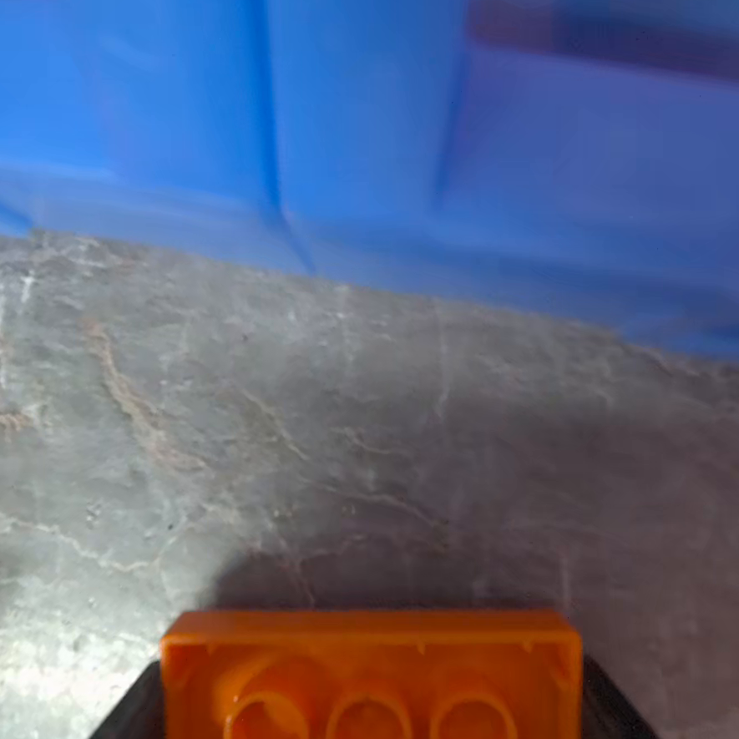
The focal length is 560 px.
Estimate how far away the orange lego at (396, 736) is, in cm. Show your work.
True span ≈ 6.1 cm
Edges: (166, 736), (579, 736)
Span in pixels = 579 - 166 = 413 px
Distance from the camera = focal length * true span / span in pixels = 560 * 6.1 / 413 = 8.3 cm
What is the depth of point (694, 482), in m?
0.097
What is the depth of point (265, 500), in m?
0.100
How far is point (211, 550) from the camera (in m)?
0.101
